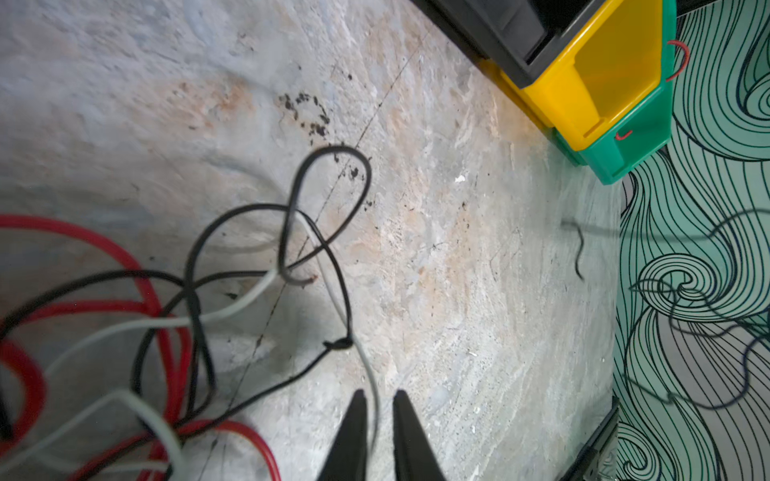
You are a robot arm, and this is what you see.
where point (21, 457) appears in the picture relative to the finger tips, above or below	Below.
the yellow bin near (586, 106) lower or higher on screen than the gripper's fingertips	Higher.
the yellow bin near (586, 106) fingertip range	10 in.
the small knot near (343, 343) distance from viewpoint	5 in.
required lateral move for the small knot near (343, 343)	Left.
